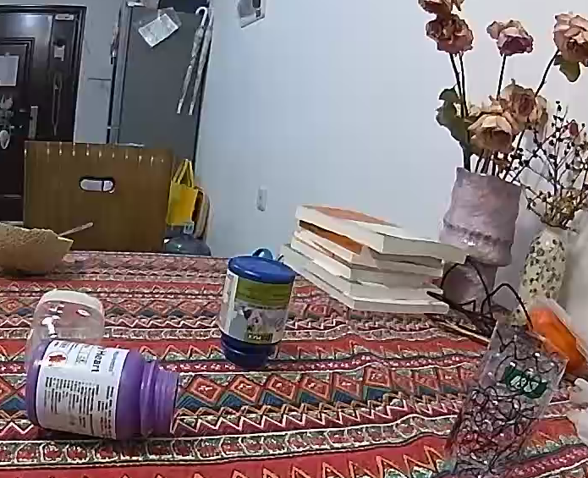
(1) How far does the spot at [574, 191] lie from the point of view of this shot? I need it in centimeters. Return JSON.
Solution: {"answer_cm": 77}
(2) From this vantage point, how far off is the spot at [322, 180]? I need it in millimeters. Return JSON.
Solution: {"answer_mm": 1774}
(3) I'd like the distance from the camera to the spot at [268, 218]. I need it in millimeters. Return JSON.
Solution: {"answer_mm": 2167}
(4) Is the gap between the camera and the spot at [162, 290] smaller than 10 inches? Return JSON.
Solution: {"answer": false}
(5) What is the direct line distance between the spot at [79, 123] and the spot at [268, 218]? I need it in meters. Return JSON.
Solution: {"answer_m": 3.19}
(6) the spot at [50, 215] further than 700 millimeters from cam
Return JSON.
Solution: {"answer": true}
